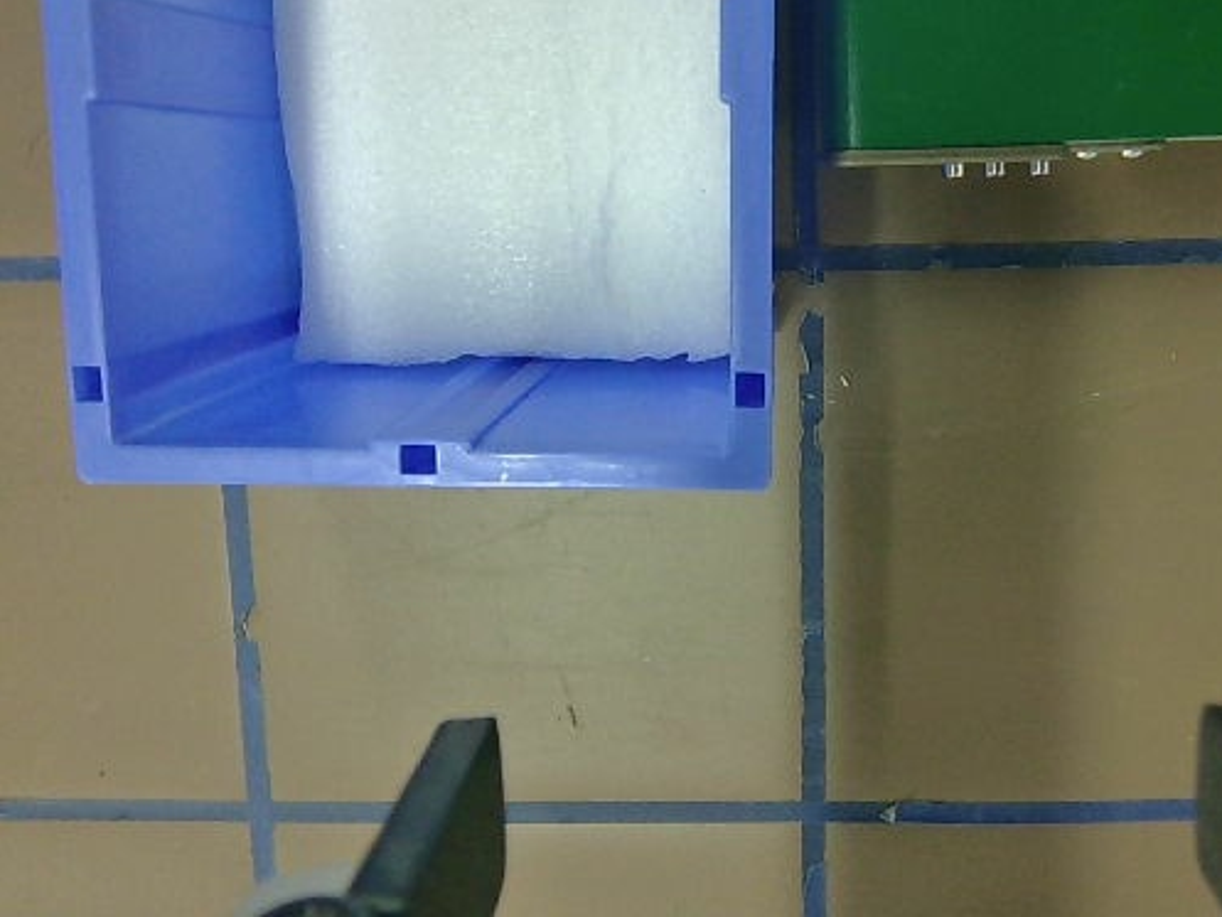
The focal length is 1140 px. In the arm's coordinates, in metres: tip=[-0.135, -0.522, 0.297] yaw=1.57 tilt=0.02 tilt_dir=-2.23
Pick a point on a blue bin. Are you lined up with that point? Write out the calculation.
Blue bin: pixel (190, 387)
Spot straight below the gripper: (798, 395)
Gap right in the image ≈ -0.198 m
Gap up in the image ≈ 0.022 m
Image right, in the arm's axes = (cos(yaw), sin(yaw)) = (cos(1.57), sin(1.57)) = (0.001, 1.000)
Image up, in the arm's axes = (-sin(yaw), cos(yaw)) = (-1.000, 0.001)
Move = gap right * image right + gap up * image up = -0.198 * (0.001, 1.000) + 0.022 * (-1.000, 0.001) = (-0.022, -0.198) m
Goal = tip + move = (-0.135, -0.522) + (-0.022, -0.198) = (-0.157, -0.720) m
Length of the move = sqrt((-0.022)^2 + (-0.198)^2) = 0.199 m
Lined up (within 0.02 m)? 0.199 >= 0.02, so no
